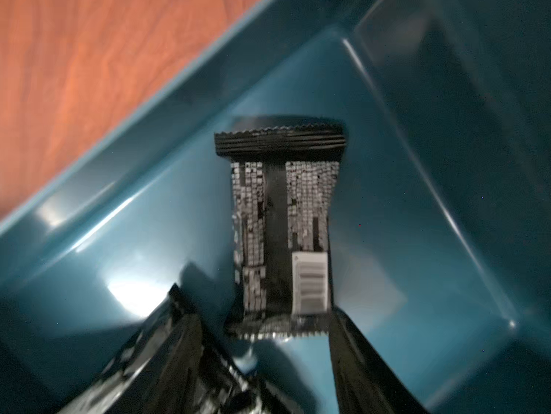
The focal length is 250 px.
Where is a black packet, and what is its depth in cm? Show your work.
Location: (284, 160)
Edge pixels: (279, 126), (291, 336)
Size in pixels = sqrt((291 - 279)^2 + (336 - 126)^2) = 210 px
Actual size: about 8.4 cm
Depth = focal length * actual size / size in pixels = 250 * 8.4 / 210 = 10.0 cm
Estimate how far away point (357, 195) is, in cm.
12.0
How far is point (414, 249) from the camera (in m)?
0.127
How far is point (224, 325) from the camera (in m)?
0.113
